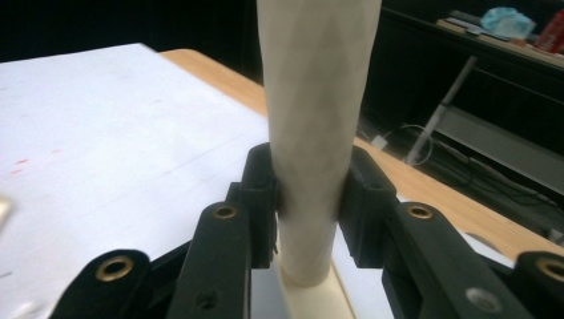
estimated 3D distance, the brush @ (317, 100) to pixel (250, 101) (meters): 0.36
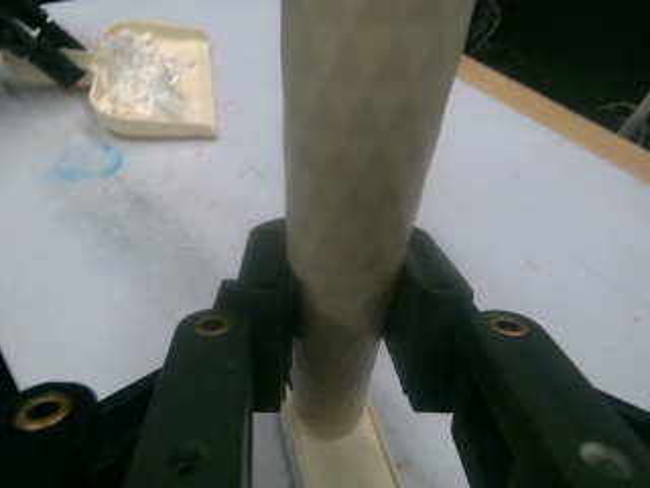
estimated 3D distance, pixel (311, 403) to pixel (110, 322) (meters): 0.17
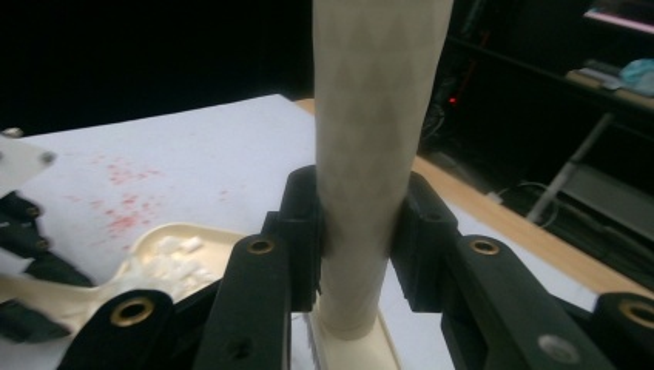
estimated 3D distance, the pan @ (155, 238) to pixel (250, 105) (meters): 0.32
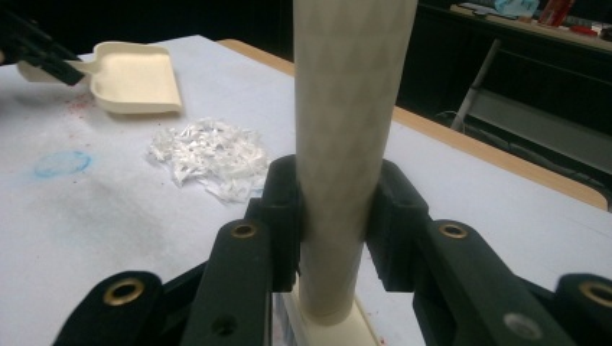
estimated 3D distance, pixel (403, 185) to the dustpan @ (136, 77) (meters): 0.49
